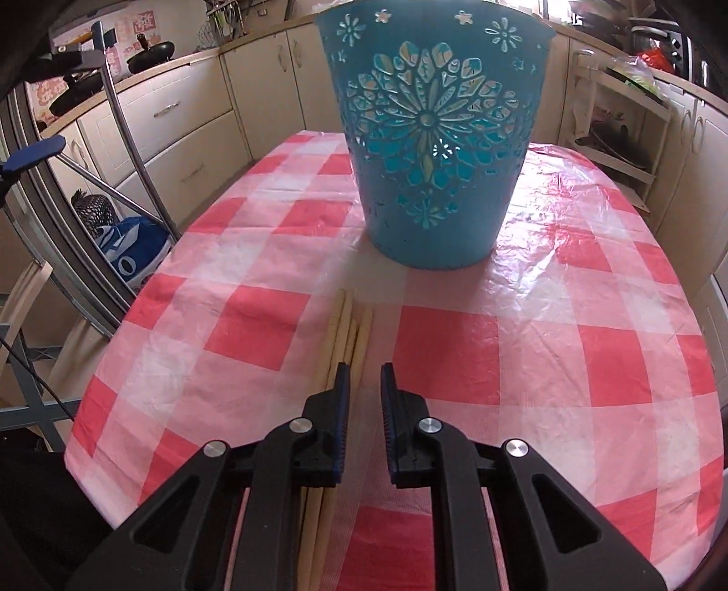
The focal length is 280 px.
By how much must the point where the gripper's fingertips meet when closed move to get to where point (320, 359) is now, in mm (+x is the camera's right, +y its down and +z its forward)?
(-25, -7, 16)

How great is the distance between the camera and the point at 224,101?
974mm

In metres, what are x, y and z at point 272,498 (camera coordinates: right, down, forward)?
(-0.021, 0.043, 0.048)

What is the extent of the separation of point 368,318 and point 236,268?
0.11m

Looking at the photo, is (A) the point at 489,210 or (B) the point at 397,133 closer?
(B) the point at 397,133

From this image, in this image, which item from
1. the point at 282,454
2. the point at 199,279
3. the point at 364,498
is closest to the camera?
the point at 282,454

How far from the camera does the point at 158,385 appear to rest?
136mm

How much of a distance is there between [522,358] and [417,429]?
90mm

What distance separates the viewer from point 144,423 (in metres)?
0.12

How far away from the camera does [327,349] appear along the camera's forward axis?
0.15 m

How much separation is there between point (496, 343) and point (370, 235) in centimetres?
11.2

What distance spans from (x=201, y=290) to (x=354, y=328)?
123mm

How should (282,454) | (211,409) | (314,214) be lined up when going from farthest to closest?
1. (314,214)
2. (211,409)
3. (282,454)

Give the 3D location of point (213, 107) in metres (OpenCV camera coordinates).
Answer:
(-0.720, -0.929, 0.928)

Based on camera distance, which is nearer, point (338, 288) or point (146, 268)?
point (338, 288)

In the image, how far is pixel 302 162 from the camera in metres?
0.31

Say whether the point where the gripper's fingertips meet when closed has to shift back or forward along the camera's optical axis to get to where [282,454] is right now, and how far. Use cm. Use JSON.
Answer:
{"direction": "back", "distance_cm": 6.5}

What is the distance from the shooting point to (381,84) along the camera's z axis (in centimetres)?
9.4

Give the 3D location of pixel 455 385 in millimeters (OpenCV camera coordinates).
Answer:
(44, 40, 129)

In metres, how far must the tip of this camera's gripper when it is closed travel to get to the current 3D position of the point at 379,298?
0.06

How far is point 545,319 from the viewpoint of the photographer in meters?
0.14

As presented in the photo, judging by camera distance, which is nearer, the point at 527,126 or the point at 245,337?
the point at 527,126

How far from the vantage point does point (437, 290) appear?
168 mm

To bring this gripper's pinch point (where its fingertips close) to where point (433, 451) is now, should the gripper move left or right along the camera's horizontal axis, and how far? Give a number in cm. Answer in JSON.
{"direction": "right", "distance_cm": 1.8}

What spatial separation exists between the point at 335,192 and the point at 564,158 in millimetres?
331

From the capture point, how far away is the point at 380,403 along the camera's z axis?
128 mm

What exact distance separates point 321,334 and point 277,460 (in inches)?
3.79
